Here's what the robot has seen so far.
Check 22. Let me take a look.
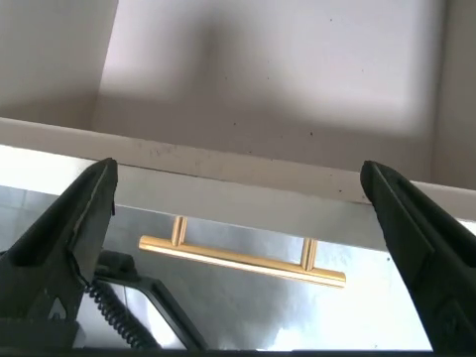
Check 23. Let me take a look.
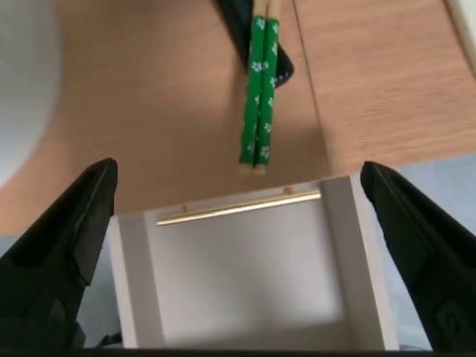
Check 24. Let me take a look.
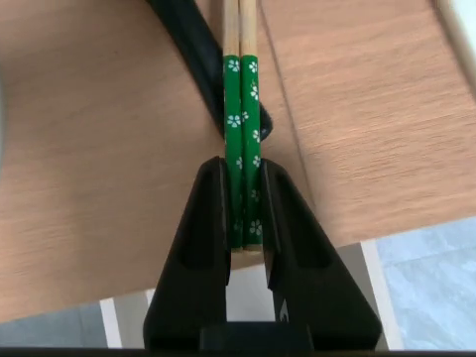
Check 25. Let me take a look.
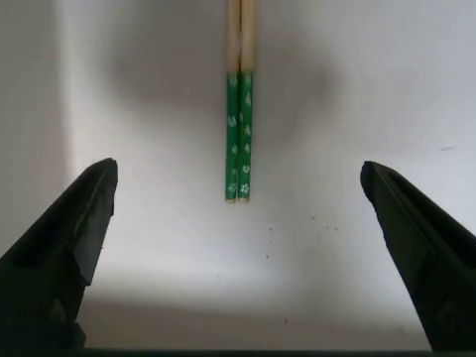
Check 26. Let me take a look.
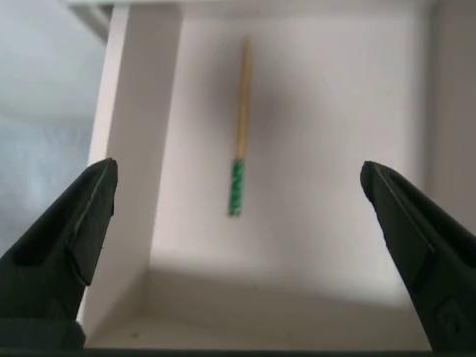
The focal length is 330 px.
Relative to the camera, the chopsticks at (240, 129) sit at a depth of 41.6 cm.
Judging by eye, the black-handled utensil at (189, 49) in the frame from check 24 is 14.3 cm from the camera.
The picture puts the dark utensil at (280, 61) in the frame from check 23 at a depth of 17.4 cm.
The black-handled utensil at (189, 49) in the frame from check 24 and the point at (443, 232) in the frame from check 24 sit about 94.2 cm from each other.
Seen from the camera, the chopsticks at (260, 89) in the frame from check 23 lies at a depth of 16.9 cm.
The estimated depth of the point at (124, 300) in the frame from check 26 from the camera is 36.2 cm.
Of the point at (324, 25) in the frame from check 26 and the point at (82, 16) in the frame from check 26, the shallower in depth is the point at (82, 16) in the frame from check 26.
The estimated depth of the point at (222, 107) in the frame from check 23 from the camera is 18.4 cm.
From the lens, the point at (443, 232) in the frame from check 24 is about 87.6 cm away.
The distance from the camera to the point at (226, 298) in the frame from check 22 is 65.5 cm.
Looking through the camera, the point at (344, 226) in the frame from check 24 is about 15.5 cm away.
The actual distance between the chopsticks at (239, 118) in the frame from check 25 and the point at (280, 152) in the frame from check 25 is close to 3.2 cm.
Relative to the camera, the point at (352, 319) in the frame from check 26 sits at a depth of 37.7 cm.
